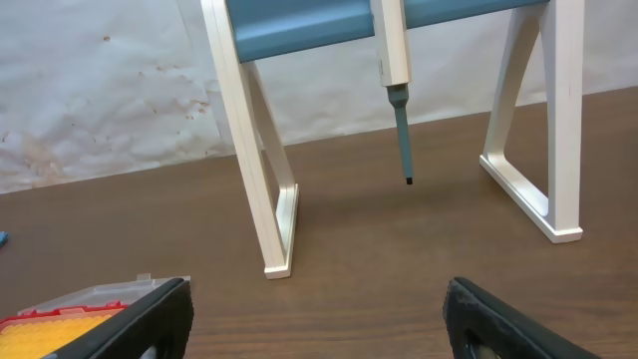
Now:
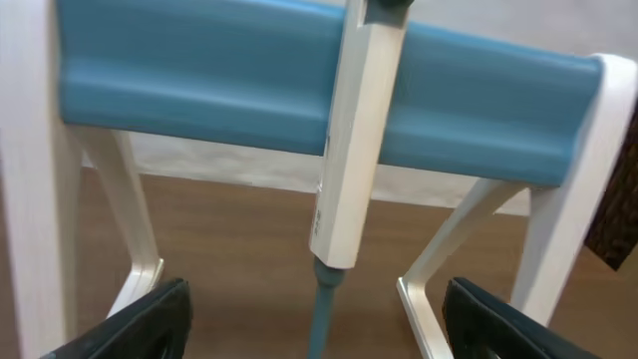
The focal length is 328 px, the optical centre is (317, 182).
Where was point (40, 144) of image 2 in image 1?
[233, 74]
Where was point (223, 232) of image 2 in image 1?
[332, 165]
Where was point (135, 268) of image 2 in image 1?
[281, 187]
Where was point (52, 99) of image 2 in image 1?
[233, 50]
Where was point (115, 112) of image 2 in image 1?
[261, 48]
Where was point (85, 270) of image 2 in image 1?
hidden
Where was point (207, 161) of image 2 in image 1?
[306, 124]
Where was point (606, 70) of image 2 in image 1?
out of view
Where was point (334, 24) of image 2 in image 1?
out of view
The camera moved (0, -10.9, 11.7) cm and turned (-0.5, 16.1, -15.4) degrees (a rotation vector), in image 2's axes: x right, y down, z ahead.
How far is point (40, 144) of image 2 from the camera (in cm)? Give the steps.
In image 1: (233, 74)
Lens distortion: small
With the camera's turn undone = (233, 74) rotated by (0.5, -16.1, 15.4) degrees = (163, 25)
Shift in x = 163 − 40 = 123 px
Pixels from centre = 163 − 317 = -154 px
Depth = (focal length × move right − pixels from centre × move ahead) / shift = (328 × 0 − (-154) × 11.7) / 123 = (0 − (-1801.8)) / 123 = 1801.8 / 123 = 14.6 cm
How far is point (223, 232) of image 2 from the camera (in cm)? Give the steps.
In image 1: (332, 165)
Lens distortion: small
With the camera's turn undone = (332, 165) rotated by (0.5, -16.1, 15.4) degrees = (244, 154)
Shift in y = 154 − 232 = -78 px
Pixels from centre = 154 − 182 = -28 px
Depth = (focal length × move down − pixels from centre × move ahead) / shift = (328 × (-10.9) − (-28) × 11.7) / (-78) = (-3575.2 − (-327.6)) / (-78) = -3247.6 / (-78) = 41.6 cm
